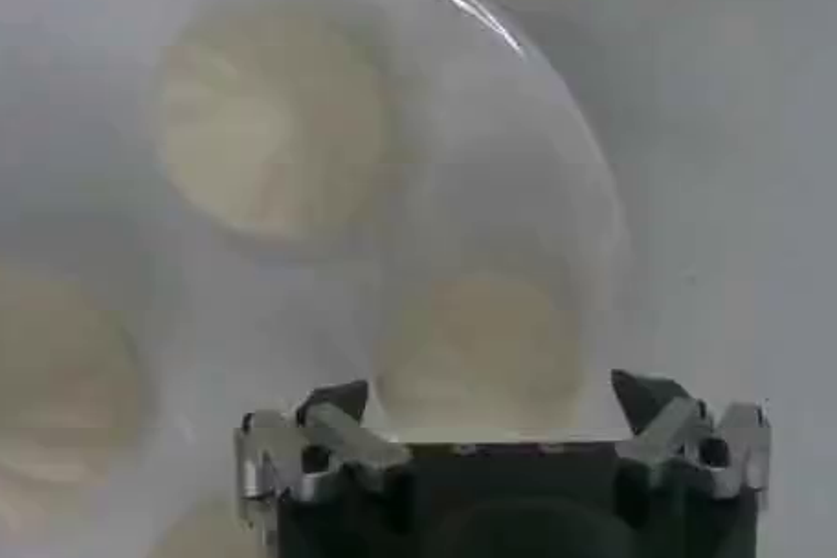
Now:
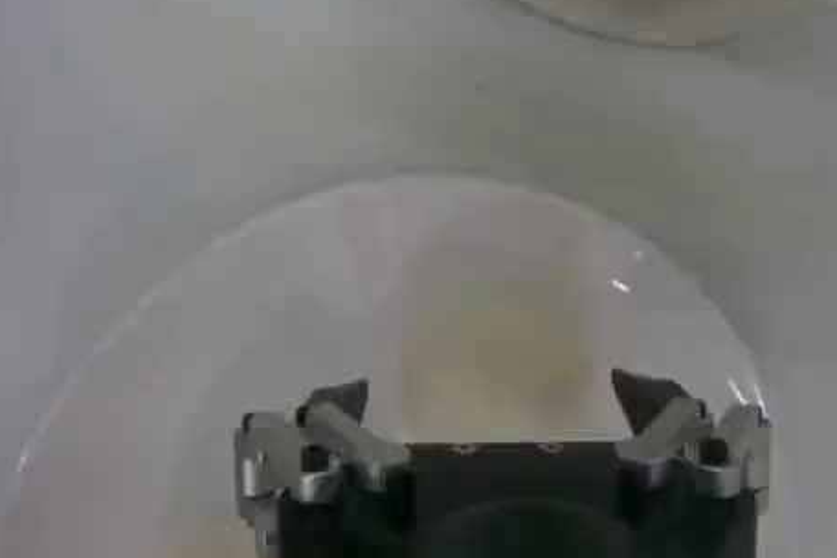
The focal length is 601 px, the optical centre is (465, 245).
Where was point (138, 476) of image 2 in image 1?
out of view
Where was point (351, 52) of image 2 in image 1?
out of view
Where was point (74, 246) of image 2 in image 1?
out of view
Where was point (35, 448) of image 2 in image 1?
out of view
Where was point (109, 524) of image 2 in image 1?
out of view
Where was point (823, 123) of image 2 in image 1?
out of view
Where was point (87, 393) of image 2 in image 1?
out of view
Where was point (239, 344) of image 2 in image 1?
out of view
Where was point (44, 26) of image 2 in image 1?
out of view
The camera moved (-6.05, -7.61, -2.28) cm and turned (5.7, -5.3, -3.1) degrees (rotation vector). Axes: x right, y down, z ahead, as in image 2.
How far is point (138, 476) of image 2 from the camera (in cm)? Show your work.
In image 1: out of view, so can't triangulate
Estimated depth ~ 21.3 cm
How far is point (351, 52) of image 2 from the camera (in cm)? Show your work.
In image 1: out of view, so can't triangulate
Estimated depth ~ 24.8 cm
